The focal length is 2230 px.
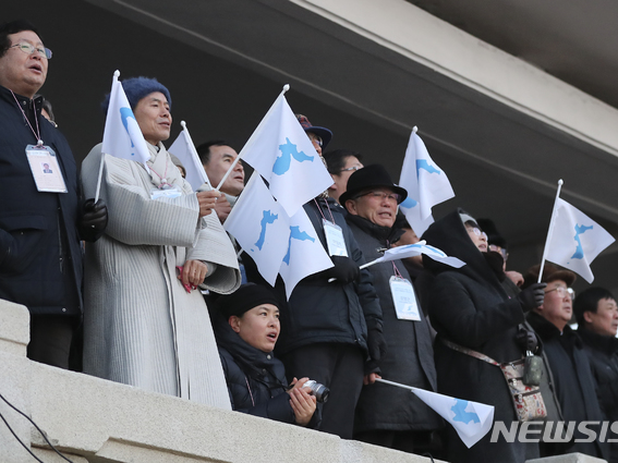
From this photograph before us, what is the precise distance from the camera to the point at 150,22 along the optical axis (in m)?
14.9

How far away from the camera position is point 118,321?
8.27 metres

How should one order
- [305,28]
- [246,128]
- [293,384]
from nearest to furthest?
[293,384] → [305,28] → [246,128]

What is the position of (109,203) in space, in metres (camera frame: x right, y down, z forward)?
(-0.76, -0.11, 8.54)

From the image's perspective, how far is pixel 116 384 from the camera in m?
7.26

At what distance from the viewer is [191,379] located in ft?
27.4

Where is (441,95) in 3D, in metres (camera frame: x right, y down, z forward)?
(1.01, -1.03, 16.93)

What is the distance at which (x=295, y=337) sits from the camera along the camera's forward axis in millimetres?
9835

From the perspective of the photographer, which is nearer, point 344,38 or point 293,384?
point 293,384

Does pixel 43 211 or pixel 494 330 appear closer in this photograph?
pixel 43 211

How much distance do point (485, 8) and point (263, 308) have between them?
742 cm

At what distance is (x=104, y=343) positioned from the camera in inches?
327

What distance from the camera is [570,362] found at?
539 inches

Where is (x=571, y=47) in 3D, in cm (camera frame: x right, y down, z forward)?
(210, -147, 1786)

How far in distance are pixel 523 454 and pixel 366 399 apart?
117 cm

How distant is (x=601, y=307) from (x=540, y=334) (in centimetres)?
171

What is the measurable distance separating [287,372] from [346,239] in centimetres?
107

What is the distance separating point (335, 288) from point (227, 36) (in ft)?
17.4

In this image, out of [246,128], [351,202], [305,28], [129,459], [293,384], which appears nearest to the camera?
[129,459]

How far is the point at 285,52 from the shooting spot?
51.2ft

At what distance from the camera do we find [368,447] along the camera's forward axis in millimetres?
8892

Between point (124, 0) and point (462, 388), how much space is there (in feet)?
13.9

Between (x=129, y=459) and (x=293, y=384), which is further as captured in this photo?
(x=293, y=384)
